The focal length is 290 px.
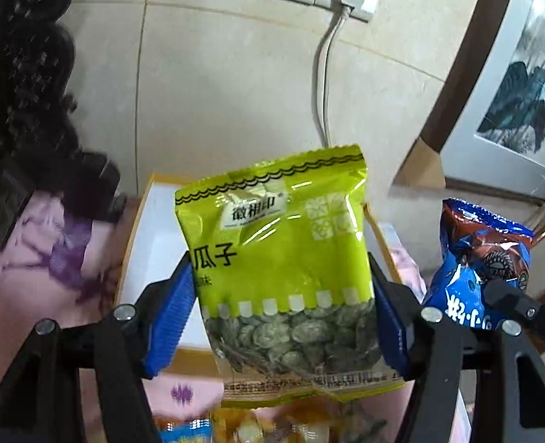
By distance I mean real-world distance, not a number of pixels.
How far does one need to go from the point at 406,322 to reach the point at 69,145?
0.42m

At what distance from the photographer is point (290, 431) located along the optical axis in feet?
0.85

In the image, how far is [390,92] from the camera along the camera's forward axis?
0.40 metres

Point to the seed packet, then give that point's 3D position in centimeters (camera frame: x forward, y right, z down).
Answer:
(282, 273), at (9.9, 0.3, 1.8)

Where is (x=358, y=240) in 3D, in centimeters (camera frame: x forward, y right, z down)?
(9.2, 2.8, 0.7)

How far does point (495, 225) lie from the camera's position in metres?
0.15

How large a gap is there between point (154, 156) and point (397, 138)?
415mm

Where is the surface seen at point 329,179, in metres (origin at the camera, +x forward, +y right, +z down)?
(0.097, 0.019, -0.014)

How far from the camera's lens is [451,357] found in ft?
0.19

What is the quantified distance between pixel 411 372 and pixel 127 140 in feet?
1.55

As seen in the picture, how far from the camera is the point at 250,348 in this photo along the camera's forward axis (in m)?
0.10

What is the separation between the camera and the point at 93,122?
1.259 feet

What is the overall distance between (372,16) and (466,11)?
18.1cm

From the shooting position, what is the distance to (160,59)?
13.11 inches

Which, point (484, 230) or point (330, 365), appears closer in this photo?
point (330, 365)

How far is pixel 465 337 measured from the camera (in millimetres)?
68

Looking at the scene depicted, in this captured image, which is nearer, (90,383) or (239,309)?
(239,309)
